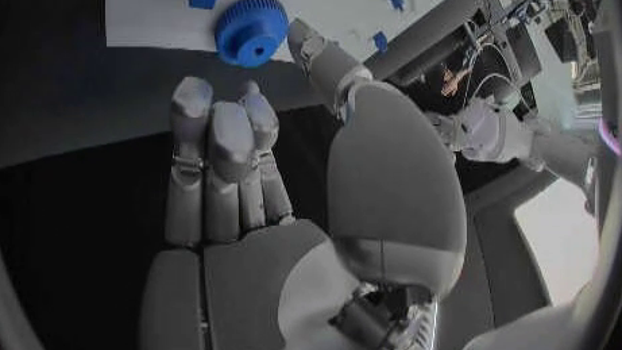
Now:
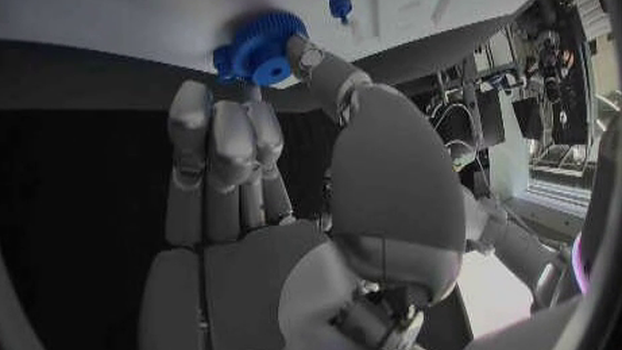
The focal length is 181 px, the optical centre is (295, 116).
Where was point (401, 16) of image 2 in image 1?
out of view
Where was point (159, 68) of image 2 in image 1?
[285, 72]
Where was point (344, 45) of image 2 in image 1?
[392, 27]
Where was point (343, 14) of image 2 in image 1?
[398, 10]
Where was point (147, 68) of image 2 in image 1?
[277, 73]
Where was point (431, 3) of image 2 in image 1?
out of view
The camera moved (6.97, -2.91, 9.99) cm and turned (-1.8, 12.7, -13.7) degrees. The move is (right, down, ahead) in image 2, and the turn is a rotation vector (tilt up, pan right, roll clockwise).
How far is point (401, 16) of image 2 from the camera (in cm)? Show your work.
Same point in image 1: out of view, so can't triangulate
Estimated depth ≈ 13.4 cm
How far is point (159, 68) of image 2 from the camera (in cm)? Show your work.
Same point in image 1: (285, 72)
Lens distortion: too large to triangulate
Estimated depth ≈ 13.6 cm
